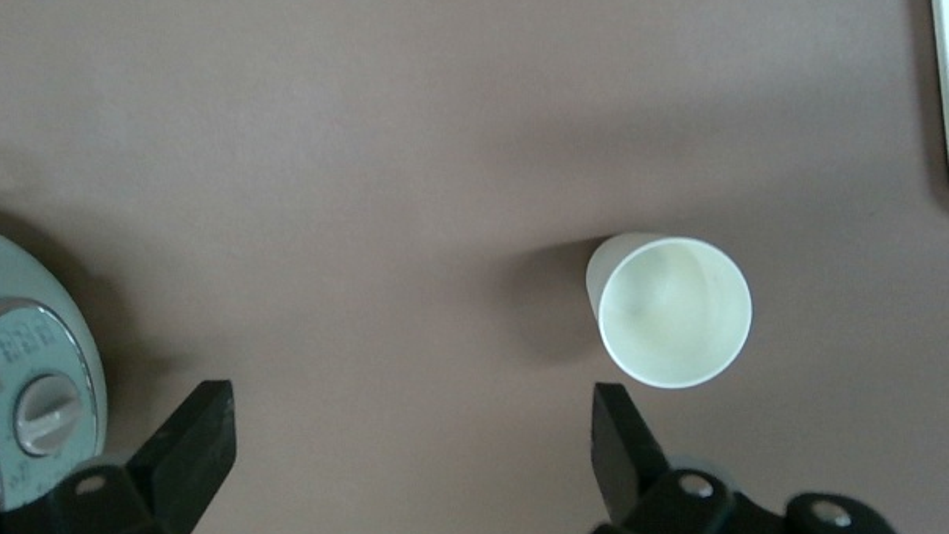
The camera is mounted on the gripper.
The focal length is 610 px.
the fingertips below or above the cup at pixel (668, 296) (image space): below
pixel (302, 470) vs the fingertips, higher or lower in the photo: lower
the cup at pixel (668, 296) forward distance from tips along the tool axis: 22cm
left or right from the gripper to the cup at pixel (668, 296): right
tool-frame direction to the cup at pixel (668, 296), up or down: down
